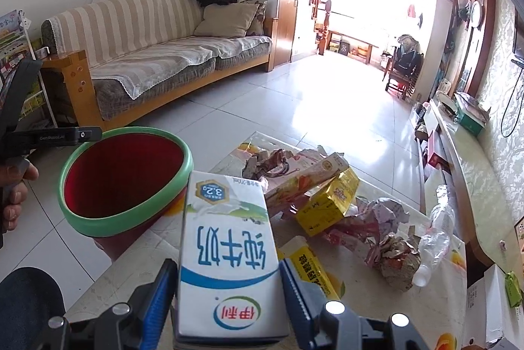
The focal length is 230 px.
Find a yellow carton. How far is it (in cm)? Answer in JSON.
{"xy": [326, 207], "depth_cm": 24.3}
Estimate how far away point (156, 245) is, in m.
0.294
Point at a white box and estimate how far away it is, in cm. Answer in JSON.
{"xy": [230, 294], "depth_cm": 9.6}
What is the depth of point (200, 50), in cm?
121.1
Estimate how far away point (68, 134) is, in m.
0.194
